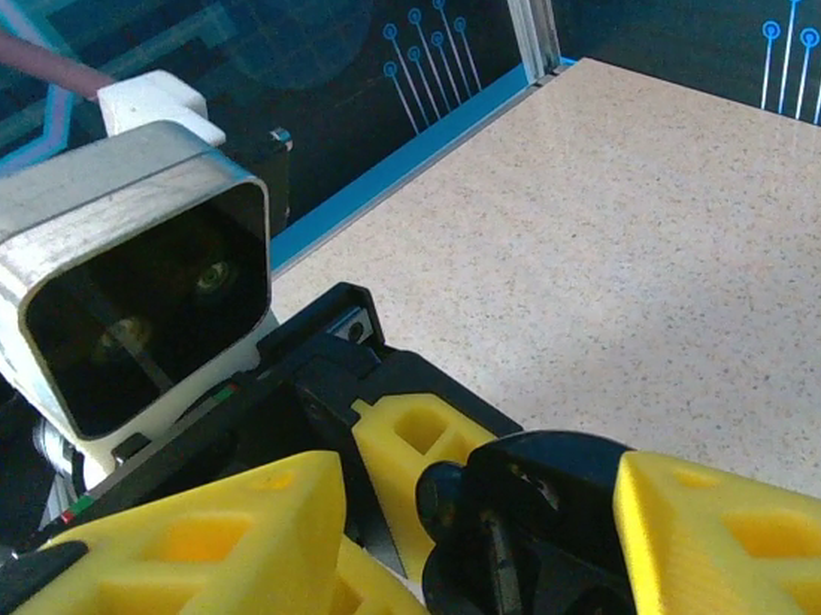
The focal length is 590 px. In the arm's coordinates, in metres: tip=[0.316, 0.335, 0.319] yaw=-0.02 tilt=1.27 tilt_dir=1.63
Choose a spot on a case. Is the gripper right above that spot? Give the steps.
Case: pixel (567, 488)
Where the gripper would land: (507, 524)
Error right in the image ≈ 0.013 m
Error up in the image ≈ 0.001 m
Image right, in the arm's axes = (cos(yaw), sin(yaw)) = (cos(-0.02), sin(-0.02)) = (1.000, -0.020)
Image up, in the arm's axes = (-sin(yaw), cos(yaw)) = (0.020, 1.000)
Move = error right · image right + error up · image up = 0.013 · (1.000, -0.020) + 0.001 · (0.020, 1.000) = (0.013, 0.001) m
Goal = tip + move = (0.316, 0.335) + (0.013, 0.001) = (0.329, 0.336) m
Distance to move = √(0.013² + 0.001²) = 0.013 m
Lined up (within 0.02 m)? 0.013 < 0.02, so yes
